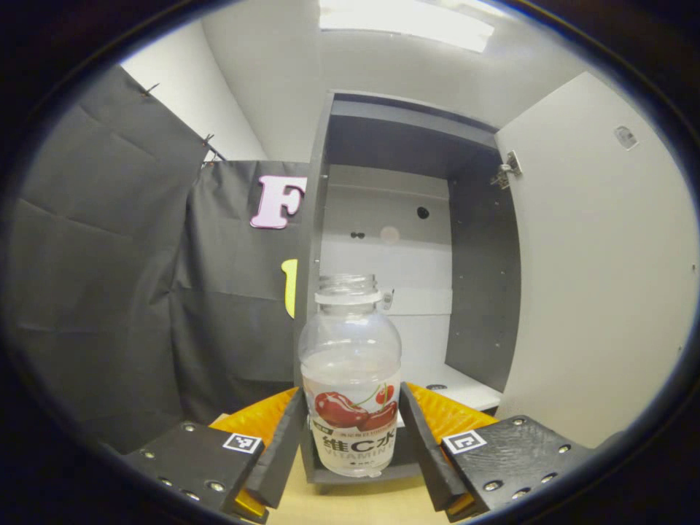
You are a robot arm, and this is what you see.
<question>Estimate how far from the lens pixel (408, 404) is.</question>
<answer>109 millimetres.</answer>
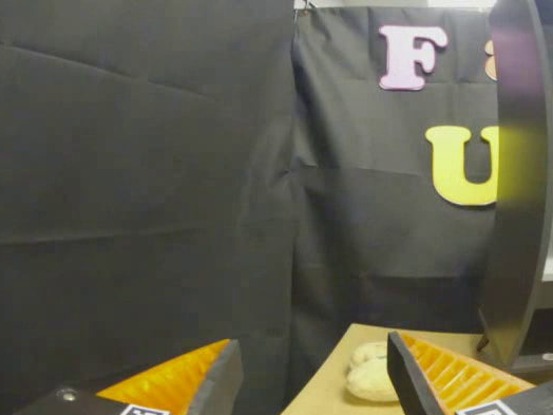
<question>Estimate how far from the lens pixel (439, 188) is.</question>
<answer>1082 millimetres.</answer>
